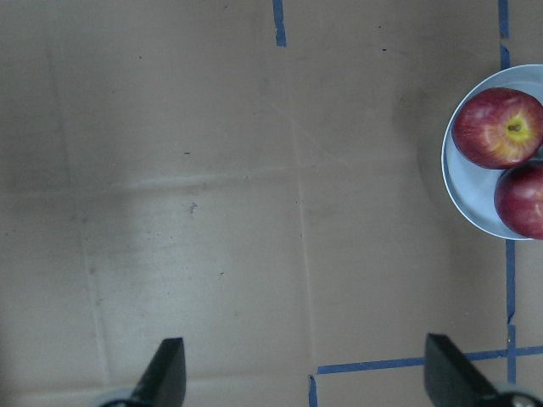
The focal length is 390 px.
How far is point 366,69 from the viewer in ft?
1.38

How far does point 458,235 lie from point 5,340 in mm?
544

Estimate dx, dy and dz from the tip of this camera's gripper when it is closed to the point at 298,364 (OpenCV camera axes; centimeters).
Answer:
(1.8, 13.2, 30.8)

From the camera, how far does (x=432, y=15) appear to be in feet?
1.35

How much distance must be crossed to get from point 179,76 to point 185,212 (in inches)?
5.83

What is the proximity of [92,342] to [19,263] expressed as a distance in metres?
0.12

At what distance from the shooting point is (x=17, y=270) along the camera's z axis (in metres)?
0.46

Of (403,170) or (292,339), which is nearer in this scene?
(403,170)

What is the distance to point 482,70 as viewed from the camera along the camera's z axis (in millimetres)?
420

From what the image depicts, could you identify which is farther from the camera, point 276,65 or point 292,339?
point 292,339

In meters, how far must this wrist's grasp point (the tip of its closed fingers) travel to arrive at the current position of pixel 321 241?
0.29

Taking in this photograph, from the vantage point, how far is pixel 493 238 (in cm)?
44.5

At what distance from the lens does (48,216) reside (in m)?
0.45

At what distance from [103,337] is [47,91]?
28.6cm

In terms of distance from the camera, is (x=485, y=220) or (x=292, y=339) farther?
(x=292, y=339)

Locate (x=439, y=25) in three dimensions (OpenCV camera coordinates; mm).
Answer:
(176, -189, 414)

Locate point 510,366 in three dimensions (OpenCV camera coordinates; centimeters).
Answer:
(28.3, 19.3, 46.7)

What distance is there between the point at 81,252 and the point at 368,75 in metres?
0.38

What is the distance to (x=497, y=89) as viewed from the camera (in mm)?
373

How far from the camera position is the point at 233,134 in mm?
432

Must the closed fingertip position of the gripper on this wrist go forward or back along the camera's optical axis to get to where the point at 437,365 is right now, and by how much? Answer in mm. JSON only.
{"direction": "back", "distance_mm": 27}

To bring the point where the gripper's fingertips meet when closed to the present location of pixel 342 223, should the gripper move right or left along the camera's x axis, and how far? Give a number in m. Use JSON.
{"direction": "right", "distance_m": 0.066}

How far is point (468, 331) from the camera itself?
461mm

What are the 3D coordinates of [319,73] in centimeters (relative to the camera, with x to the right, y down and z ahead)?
(5.0, -14.1, 42.2)

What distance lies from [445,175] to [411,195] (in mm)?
41
